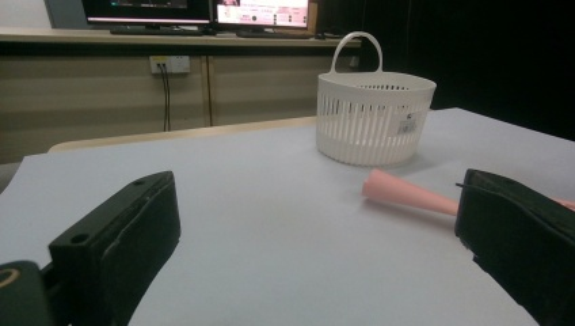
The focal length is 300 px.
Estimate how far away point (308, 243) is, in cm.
24.5
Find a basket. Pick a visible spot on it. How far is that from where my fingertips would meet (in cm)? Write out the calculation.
Where the fingertips would meet: pixel (313, 182), depth ≈ 11.4 cm
Basket: pixel (374, 103), depth ≈ 33.6 cm
Forward = object depth - fingertip depth = 33.6 - 11.4 = 22.2 cm
Right of the fingertips ≈ 8.9 cm
Down from the fingertips ≈ -7.5 cm
Distance = √(forward² + right² + down²) = √(22.2² + 8.9² + (-7.5)²) = 25.1 cm
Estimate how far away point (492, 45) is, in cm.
97.0
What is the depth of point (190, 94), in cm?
143.6
